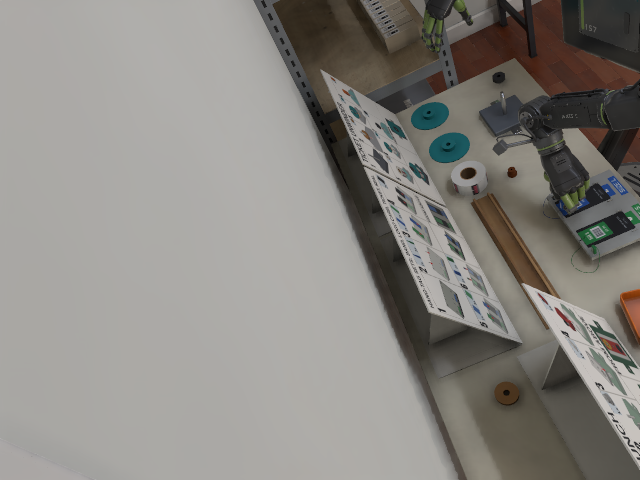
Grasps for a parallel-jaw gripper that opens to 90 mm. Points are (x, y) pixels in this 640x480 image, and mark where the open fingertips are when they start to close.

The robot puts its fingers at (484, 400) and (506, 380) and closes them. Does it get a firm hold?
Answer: No

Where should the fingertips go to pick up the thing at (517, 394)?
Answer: [[489, 397], [524, 389]]

